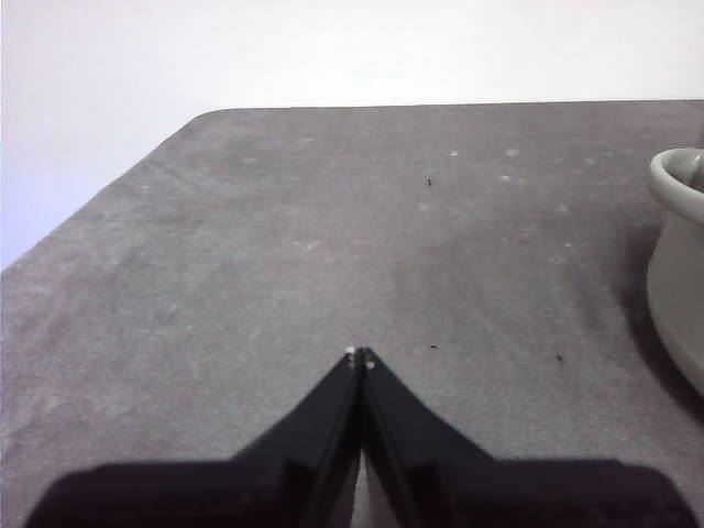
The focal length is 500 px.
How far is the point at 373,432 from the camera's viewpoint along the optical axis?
99 mm

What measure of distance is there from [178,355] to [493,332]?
0.642 ft

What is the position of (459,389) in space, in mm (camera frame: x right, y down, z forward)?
(55, 69, 276)

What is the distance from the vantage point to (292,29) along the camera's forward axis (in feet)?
2.308

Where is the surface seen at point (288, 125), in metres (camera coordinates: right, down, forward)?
(-0.099, -0.193, 0.695)

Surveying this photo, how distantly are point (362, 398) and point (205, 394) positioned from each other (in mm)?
196

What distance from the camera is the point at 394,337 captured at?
0.315m

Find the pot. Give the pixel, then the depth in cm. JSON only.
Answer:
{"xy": [678, 264], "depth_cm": 24.9}

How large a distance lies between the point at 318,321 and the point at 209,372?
75 mm

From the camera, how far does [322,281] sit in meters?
0.371

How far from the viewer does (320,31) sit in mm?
702

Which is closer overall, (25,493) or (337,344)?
(25,493)

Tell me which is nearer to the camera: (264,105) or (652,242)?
(652,242)

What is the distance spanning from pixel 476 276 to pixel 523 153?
258 mm

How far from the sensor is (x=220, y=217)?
1.531ft

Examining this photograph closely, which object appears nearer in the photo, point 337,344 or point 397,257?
point 337,344

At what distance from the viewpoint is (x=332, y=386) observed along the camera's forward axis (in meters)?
0.106

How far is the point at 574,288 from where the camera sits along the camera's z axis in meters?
0.349
